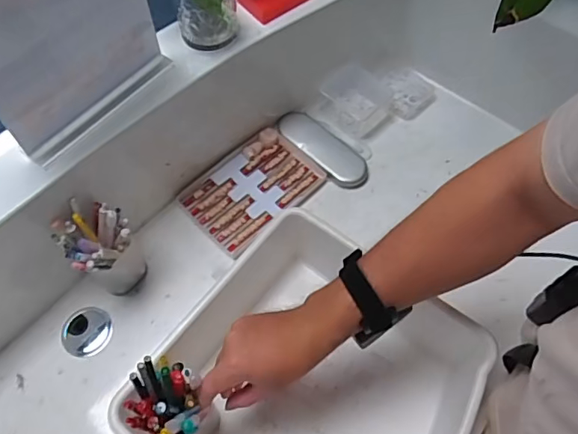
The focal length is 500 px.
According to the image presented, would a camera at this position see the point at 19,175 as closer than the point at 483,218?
No

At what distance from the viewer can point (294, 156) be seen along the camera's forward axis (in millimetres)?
810

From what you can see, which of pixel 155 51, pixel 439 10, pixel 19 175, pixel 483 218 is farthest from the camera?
pixel 439 10

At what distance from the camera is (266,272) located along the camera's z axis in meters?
0.71

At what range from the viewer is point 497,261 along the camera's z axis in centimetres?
44.9

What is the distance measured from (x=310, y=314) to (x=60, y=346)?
38.1 cm

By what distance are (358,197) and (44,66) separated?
0.47 m

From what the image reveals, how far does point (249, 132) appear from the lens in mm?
846

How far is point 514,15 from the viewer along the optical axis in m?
0.48

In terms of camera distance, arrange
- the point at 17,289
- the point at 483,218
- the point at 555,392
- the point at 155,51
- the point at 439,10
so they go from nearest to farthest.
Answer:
1. the point at 555,392
2. the point at 483,218
3. the point at 155,51
4. the point at 17,289
5. the point at 439,10

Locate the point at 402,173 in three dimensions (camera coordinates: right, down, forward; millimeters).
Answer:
(181, -70, 799)

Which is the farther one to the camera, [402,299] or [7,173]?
[7,173]

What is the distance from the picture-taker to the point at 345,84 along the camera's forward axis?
864 millimetres

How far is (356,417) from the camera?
618mm

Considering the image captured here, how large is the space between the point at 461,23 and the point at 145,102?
1.657 feet

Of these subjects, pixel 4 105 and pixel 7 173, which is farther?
pixel 7 173

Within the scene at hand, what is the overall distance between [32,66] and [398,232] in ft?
1.35

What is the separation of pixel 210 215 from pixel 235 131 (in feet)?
0.55

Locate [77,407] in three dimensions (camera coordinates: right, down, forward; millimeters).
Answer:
(-271, 243, 630)

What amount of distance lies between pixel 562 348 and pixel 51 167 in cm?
54.3

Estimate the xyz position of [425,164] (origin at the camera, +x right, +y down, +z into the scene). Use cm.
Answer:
(22.1, -8.5, 81.0)

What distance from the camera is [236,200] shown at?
30.44 inches

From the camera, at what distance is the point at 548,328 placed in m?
0.44
